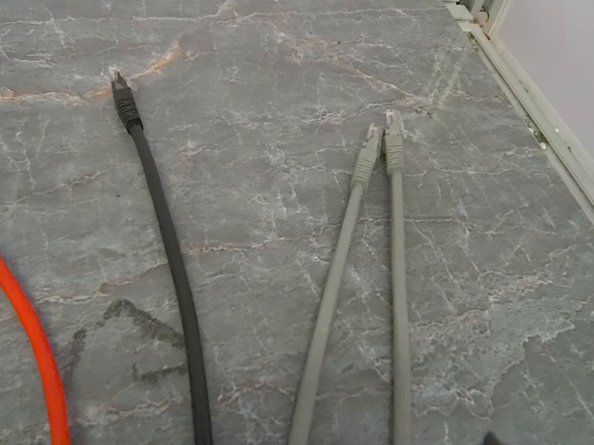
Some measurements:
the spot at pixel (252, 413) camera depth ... 17.8 cm
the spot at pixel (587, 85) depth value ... 35.6 cm
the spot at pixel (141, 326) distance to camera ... 19.0 cm
